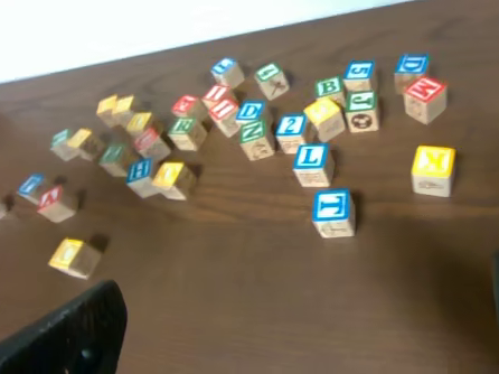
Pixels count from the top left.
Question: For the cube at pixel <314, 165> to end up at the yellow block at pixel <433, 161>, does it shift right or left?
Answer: right

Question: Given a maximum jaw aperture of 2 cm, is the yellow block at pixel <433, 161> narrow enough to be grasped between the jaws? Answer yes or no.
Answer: no

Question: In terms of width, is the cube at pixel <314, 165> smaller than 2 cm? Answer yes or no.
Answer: no

